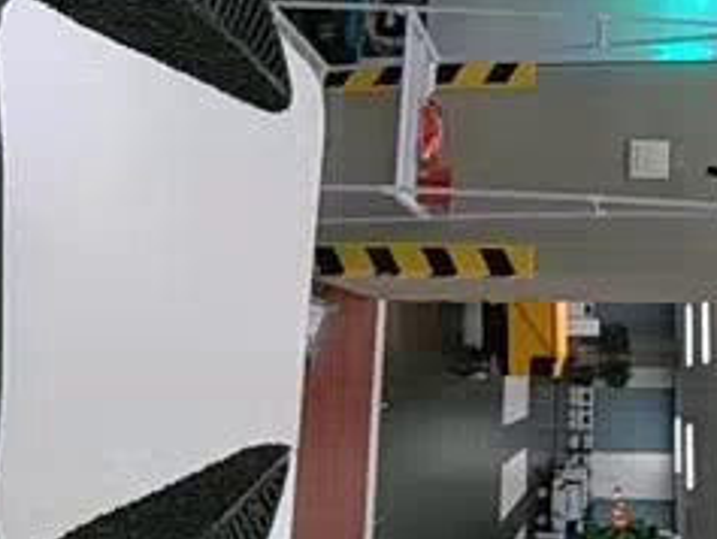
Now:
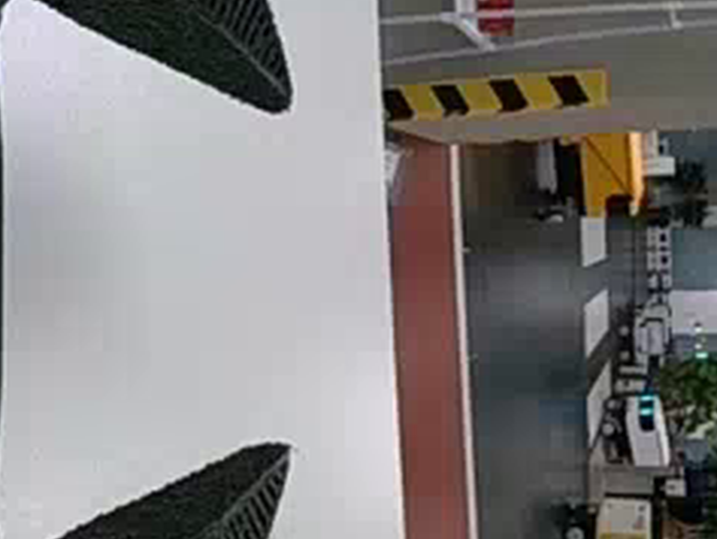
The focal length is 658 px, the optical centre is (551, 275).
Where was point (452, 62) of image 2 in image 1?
[388, 226]
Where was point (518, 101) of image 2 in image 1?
[448, 268]
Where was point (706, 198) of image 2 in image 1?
[629, 359]
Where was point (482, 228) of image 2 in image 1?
[403, 383]
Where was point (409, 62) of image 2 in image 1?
[347, 223]
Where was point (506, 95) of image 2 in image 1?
[437, 262]
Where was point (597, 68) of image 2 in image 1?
[526, 244]
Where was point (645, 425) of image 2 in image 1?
out of view
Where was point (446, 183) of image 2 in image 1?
[370, 336]
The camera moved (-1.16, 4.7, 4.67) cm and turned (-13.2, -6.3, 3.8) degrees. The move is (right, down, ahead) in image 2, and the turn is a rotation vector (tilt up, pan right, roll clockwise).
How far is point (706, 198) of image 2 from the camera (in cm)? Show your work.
Same point in image 1: (629, 359)
Lens distortion: small
Without the rotation = (629, 359) rotated by (13.2, 6.3, -3.8) degrees = (704, 199)
Parallax in x = 704 - 706 = -2 px, too small to triangulate
Estimated depth: about 942.4 cm
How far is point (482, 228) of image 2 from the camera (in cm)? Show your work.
Same point in image 1: (403, 383)
Lens distortion: small
Without the rotation = (403, 383) rotated by (13.2, 6.3, -3.8) degrees = (481, 237)
Parallax in y = 237 - 228 = 9 px, too small to triangulate
Estimated depth: about 355.9 cm
